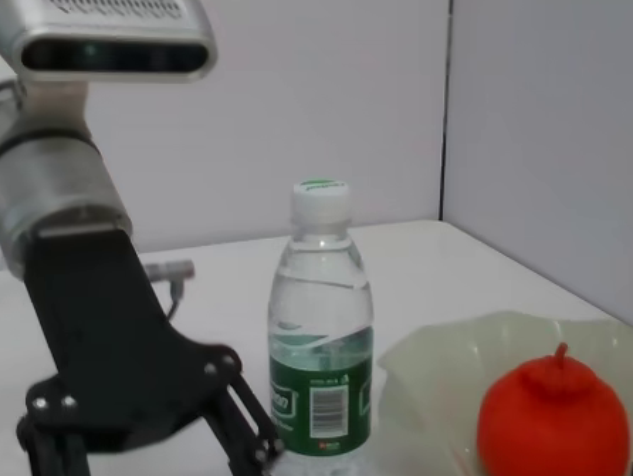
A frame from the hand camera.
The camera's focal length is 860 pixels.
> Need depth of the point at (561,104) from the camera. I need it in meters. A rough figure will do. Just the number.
0.76
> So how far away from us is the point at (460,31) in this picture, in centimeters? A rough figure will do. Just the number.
91
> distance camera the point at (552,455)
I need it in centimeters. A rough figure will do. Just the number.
47
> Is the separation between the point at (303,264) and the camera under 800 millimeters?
Yes
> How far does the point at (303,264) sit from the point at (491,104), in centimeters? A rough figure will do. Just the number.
47
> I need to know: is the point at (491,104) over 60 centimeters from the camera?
Yes
